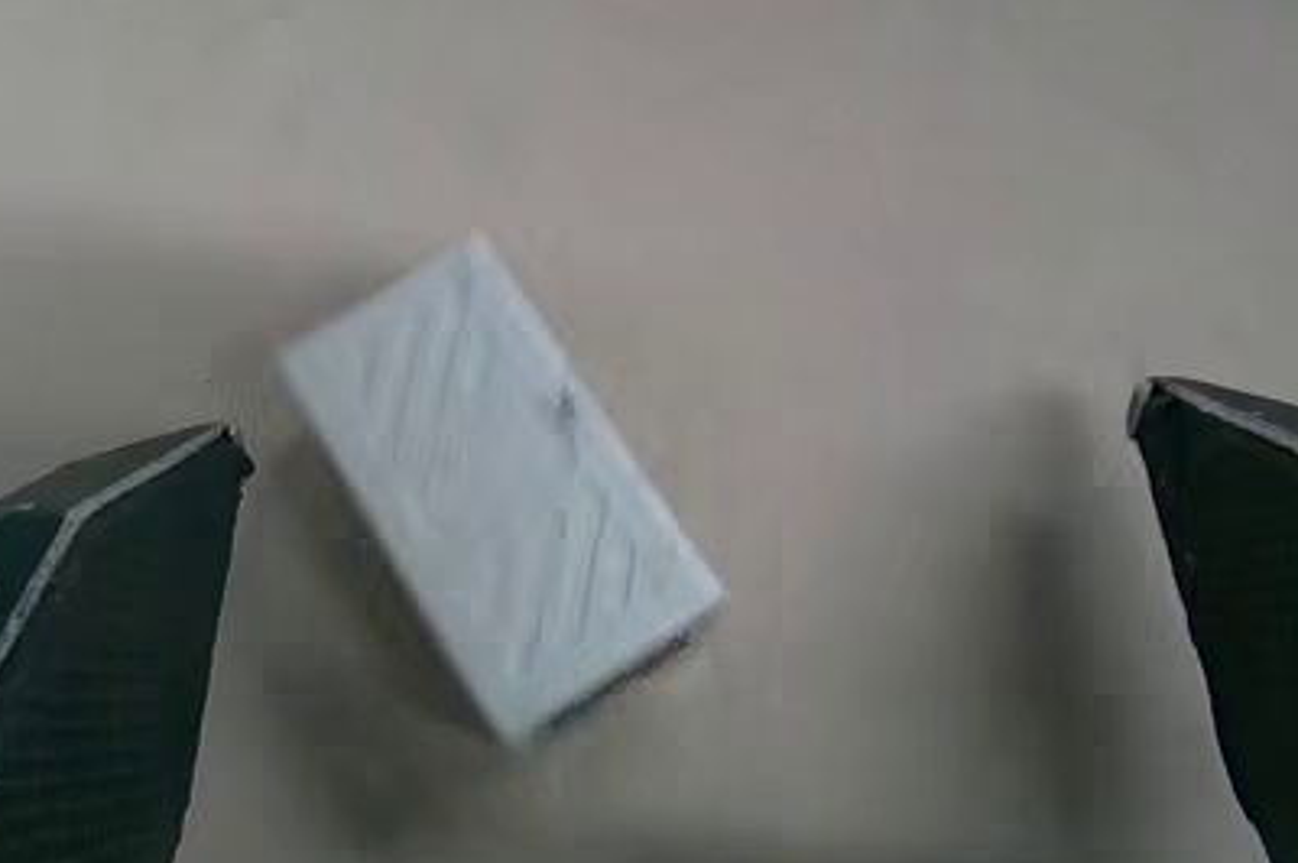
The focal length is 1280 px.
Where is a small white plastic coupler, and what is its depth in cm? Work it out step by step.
Location: (494, 488)
Edge pixels: (371, 298), (619, 682)
Apparent size = √((619 - 371)² + (682 - 298)²) = 457 px
Real size ≈ 3.4 cm
Distance = focal length · real size / apparent size = 1280 · 3.4 / 457 = 9.5 cm
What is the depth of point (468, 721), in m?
0.099
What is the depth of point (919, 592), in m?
0.101
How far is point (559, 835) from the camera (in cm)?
9.5
